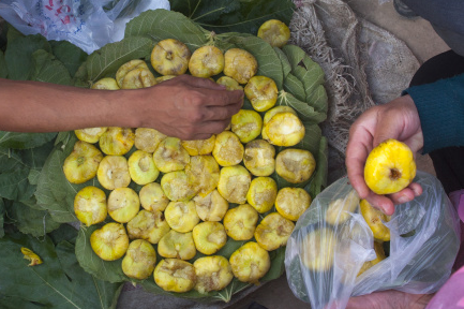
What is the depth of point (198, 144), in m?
2.04
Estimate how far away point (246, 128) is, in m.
2.09
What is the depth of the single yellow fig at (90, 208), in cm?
209.2
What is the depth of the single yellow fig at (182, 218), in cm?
207.0
